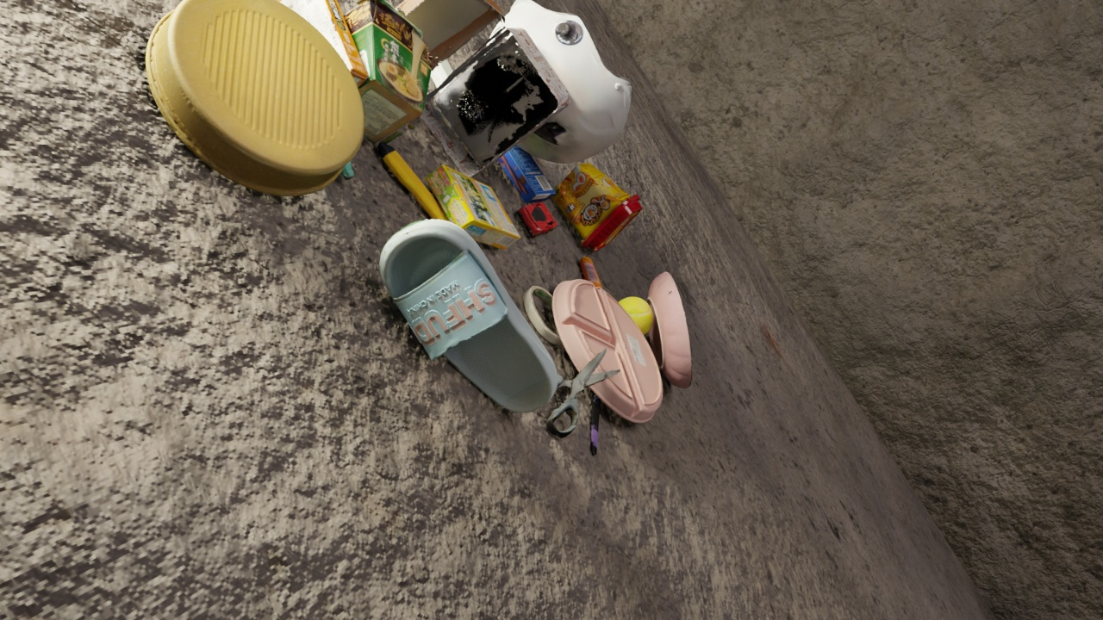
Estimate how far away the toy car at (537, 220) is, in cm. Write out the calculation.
Endpoints: (528, 203), (545, 233)
Actual size ≈ 5.3 cm
Size in the image = √((545 - 528)² + (233 - 203)²) = 34 px
Focal length ≈ 790 px
Depth = focal length × actual size / size in the image = 790 × 5.3 / 34 = 123.1 cm
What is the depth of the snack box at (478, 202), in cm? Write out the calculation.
Endpoints: (445, 164), (498, 248)
Actual size ≈ 12.6 cm
Size in the image = √((498 - 445)² + (248 - 164)²) = 99 px
Depth = focal length × actual size / size in the image = 790 × 12.6 / 99 = 100.5 cm
